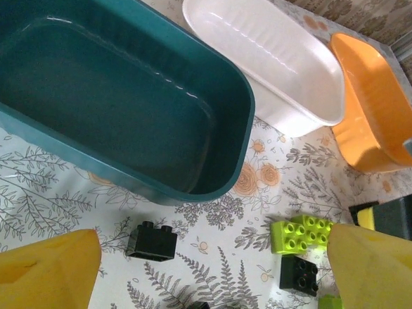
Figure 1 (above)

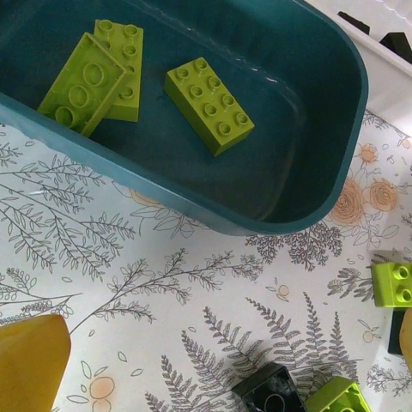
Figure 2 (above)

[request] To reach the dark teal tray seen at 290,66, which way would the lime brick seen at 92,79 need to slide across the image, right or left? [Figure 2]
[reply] Right
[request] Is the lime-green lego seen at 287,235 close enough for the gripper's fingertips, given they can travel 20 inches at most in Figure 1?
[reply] Yes
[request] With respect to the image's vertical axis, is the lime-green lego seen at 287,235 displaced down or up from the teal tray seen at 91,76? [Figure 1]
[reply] Down
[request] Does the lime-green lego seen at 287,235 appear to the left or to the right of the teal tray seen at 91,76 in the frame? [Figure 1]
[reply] Right
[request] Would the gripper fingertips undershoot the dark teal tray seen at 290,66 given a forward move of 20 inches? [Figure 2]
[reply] No
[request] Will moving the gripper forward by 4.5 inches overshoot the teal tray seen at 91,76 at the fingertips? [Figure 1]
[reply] No
